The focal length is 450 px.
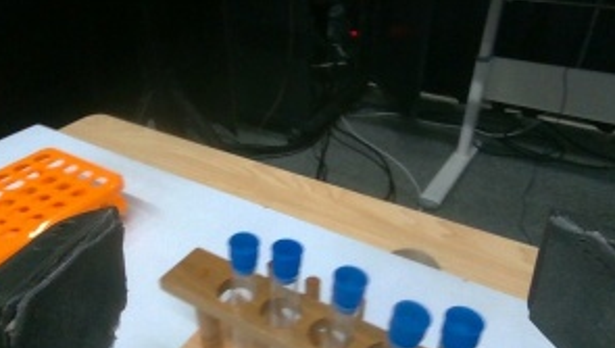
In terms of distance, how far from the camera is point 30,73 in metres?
1.265

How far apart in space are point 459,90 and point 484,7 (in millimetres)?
371

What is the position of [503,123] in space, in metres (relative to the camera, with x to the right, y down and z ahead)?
(0.837, -0.211, 2.010)

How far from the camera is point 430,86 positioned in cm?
224.1

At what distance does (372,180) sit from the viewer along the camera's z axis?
5.502 ft

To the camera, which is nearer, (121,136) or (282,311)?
(282,311)

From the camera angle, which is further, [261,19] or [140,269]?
[261,19]

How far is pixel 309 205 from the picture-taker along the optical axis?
501 mm

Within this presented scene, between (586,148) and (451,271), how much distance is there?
1714 mm

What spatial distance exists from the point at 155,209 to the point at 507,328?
0.339 m

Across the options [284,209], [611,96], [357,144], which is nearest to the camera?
[284,209]

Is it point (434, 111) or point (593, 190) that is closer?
point (593, 190)

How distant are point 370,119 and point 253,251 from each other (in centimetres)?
190.6

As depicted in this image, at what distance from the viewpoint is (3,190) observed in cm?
40.7

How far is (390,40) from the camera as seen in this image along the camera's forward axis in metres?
1.887

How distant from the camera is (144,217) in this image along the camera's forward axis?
0.447m

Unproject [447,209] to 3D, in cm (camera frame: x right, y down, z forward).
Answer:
(45.7, 11.9, 151.5)

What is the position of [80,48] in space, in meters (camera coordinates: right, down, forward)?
(-0.722, -0.396, 1.418)

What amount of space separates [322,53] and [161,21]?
0.656 metres

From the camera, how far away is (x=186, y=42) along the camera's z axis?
162.9 centimetres

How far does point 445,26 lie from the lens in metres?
2.065

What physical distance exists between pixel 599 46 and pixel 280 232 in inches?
67.18

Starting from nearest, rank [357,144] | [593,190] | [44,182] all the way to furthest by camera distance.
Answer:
[44,182]
[593,190]
[357,144]
